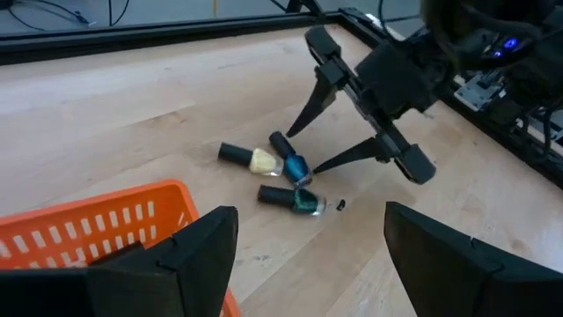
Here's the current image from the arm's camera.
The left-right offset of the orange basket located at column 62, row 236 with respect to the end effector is 13.4 cm left.
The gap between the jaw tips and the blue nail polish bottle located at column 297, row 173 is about 17.0 cm.
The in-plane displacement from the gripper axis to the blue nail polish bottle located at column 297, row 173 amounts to 0.3 cm right and 5.1 cm down.
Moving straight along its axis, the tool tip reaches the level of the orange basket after 3.6 cm.
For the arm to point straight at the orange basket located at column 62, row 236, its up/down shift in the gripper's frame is 3.7 cm down.
